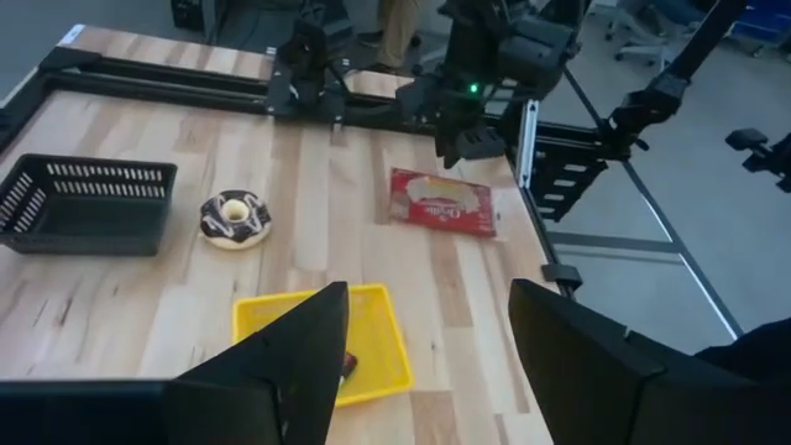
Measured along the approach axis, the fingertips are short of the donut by 36.6 centimetres.
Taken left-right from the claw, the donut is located 21.0 centimetres to the left.
